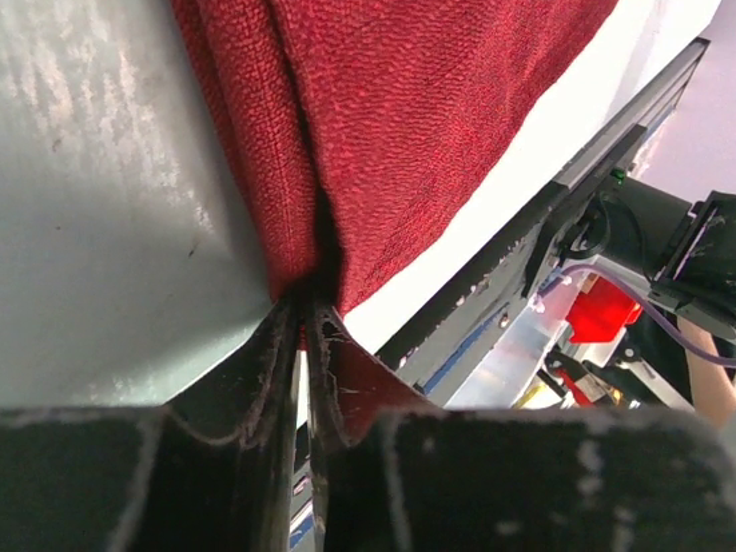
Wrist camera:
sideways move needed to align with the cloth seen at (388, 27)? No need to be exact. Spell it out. two centimetres right
